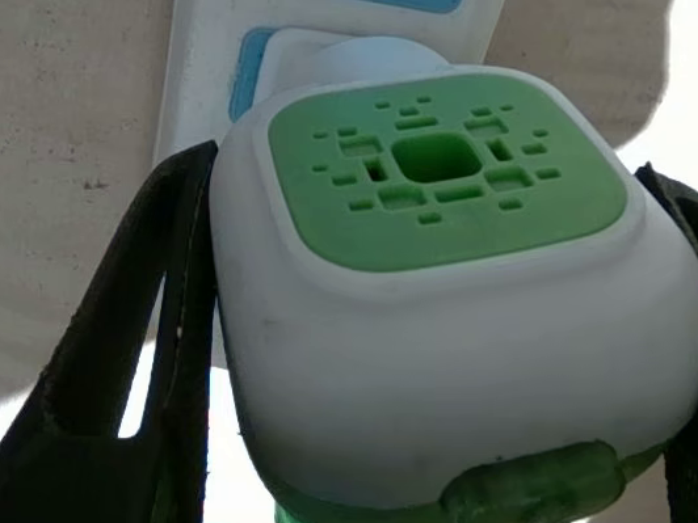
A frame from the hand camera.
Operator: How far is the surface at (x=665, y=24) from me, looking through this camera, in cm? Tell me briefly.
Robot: It's 18.1 centimetres away.
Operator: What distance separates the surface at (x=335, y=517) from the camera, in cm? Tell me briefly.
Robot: Around 8.6 centimetres.
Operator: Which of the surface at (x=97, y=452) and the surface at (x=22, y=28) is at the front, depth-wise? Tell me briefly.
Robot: That would be the surface at (x=97, y=452).
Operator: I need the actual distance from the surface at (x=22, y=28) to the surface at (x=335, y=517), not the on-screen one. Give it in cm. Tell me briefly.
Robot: roughly 12.4 centimetres
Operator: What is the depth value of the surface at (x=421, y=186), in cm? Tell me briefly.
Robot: That's 9.2 centimetres.
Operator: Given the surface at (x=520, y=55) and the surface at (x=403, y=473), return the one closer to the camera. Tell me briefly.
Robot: The surface at (x=403, y=473) is nearer.
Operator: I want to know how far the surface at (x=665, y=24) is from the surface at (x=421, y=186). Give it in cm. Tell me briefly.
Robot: Roughly 11.7 centimetres.
